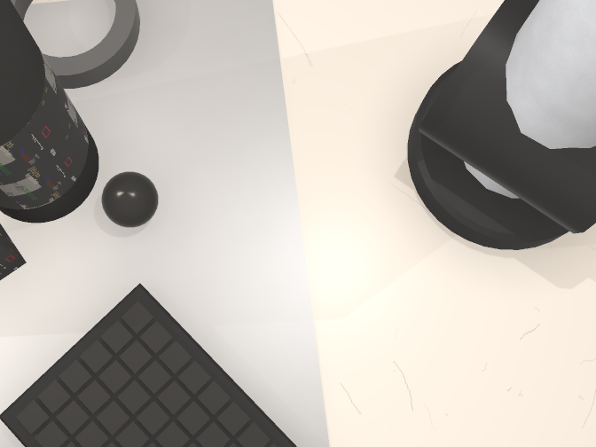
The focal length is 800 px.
1. Distance between pixel 160,127 and the ball seen at 129,199 please
Report lengths in m. Format: JSON
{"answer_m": 0.079}
2. Please report the distance between the lens and the ball seen at 129,199. Report lengths in m. Format: JSON
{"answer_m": 0.544}
3. Which is closer: pixel 160,127, pixel 561,213? Format: JSON
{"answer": "pixel 561,213"}
